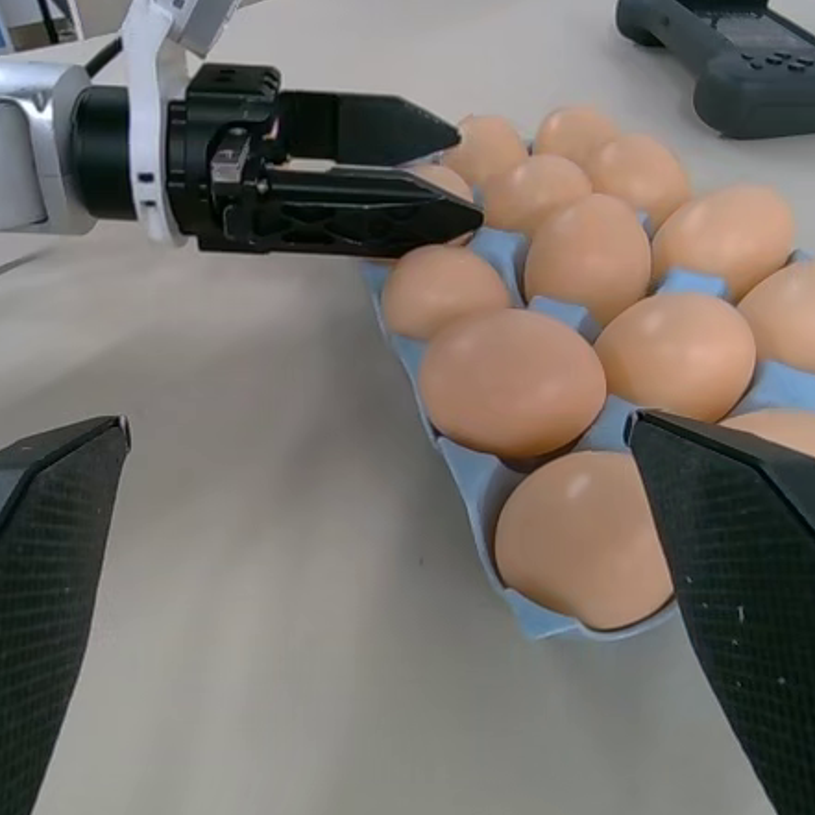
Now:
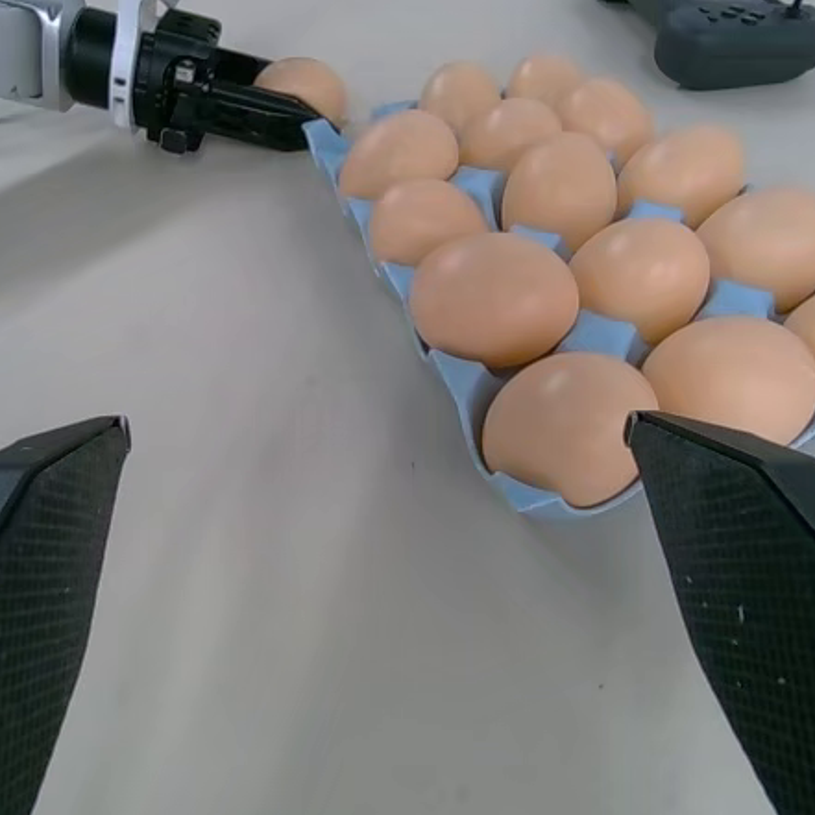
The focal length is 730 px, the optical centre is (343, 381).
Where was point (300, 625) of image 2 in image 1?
[285, 751]
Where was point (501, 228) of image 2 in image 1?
[523, 299]
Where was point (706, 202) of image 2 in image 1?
[750, 272]
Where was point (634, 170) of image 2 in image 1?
[670, 234]
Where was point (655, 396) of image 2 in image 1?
hidden
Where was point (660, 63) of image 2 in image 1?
[700, 111]
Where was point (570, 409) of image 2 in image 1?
[592, 519]
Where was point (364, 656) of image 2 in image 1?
[355, 794]
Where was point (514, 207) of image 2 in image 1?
[537, 277]
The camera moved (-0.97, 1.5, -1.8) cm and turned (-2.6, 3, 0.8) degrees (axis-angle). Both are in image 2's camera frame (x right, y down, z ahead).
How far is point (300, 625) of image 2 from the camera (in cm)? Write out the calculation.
Same point in image 1: (285, 751)
Lens distortion: small
Corrected for the turn = (285, 751) rotated by (2.6, -3, -0.8) degrees = (253, 713)
Parallax in y = 713 - 625 = 88 px
Pixels from centre = 713 - 381 = 332 px
Depth = (focal length · move down - pixels from centre · move ahead) / parallax = (730 · 1.5 - 332 · (-1.8)) / 88 = (1095 - (-597.6)) / 88 = 1692.6 / 88 = 19.2 cm
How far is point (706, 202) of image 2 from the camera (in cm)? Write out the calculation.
Same point in image 1: (750, 272)
Lens distortion: small
Corrected for the turn = (750, 272) rotated by (2.6, -3, -0.8) degrees = (702, 236)
Parallax in y = 236 - 202 = 34 px
Pixels from centre = 236 - 381 = -145 px
Depth = (focal length · move down - pixels from centre · move ahead) / parallax = (730 · 1.5 - (-145) · (-1.8)) / 34 = (1095 - 261) / 34 = 834 / 34 = 24.5 cm
